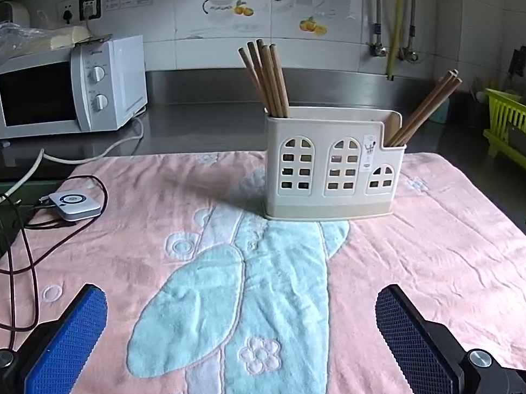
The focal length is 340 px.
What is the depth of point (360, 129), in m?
0.396
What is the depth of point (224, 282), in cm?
35.1
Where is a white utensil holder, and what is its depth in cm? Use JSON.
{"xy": [330, 166], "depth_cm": 42.1}
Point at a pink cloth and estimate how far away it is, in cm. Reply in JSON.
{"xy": [462, 262], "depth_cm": 36.0}
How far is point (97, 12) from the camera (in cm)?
98.8
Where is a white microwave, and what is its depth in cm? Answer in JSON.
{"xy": [80, 88], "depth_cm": 75.8}
